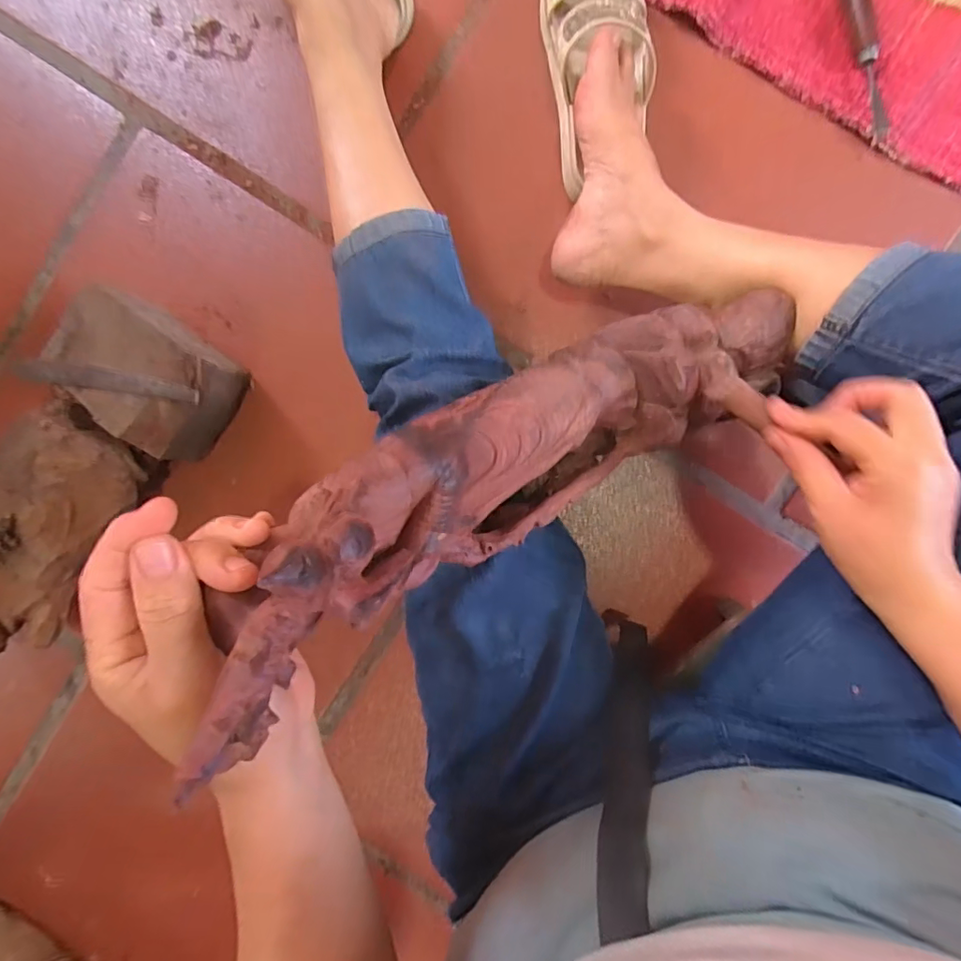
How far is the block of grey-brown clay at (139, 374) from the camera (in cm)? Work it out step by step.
Edge pixels: (60, 318), (223, 432)
Actual size ≈ 18.7 cm
Apparent size = √((223 − 60)² + (432 − 318)²) = 199 px
Focal length ≈ 530 px
Depth = focal length × actual size ÷ apparent size = 530 × 18.7 ÷ 199 = 49.8 cm
